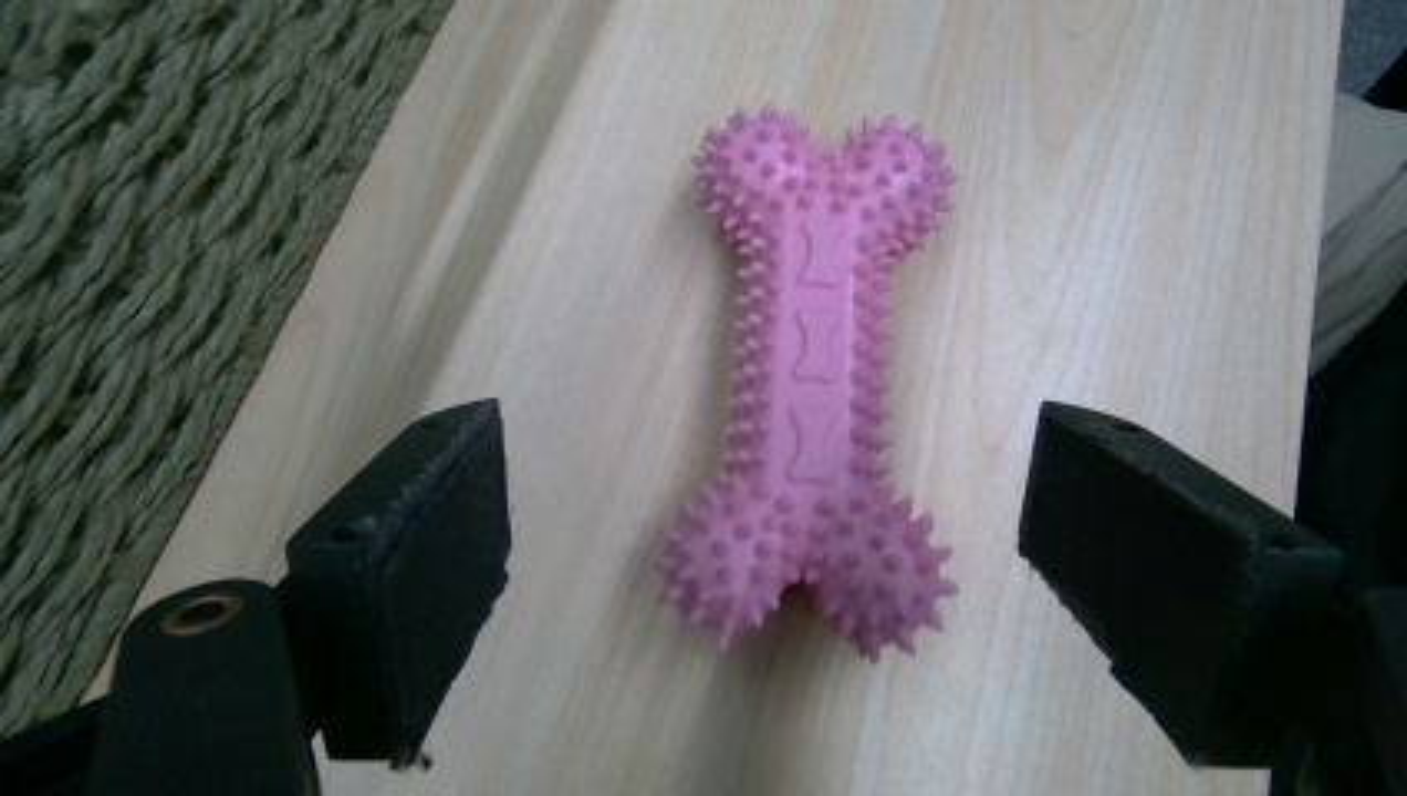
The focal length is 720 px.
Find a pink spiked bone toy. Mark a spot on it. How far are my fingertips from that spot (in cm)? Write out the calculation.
Where the fingertips would meet: at (765, 446), depth: about 11.4 cm
Pink spiked bone toy: at (798, 519), depth: about 13.7 cm
Forward = object depth - fingertip depth = 13.7 - 11.4 = 2.3 cm
Right of the fingertips: about 0.8 cm
Down from the fingertips: about 1.5 cm
Distance = sqrt(forward^2 + right^2 + down^2) = sqrt(2.3^2 + 0.8^2 + 1.5^2) = 2.9 cm
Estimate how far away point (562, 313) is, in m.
0.179
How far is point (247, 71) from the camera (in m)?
0.146
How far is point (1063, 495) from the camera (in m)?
0.090
